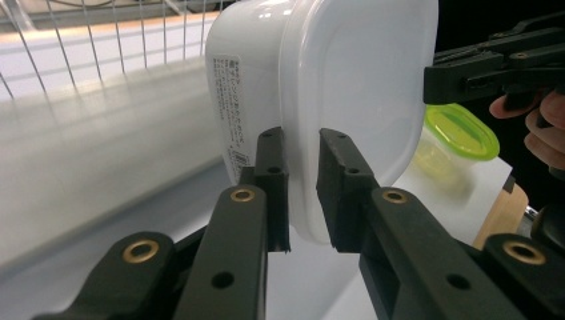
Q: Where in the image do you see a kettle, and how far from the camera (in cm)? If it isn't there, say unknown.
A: unknown
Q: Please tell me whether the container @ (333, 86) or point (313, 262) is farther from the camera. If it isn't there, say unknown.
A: Point (313, 262)
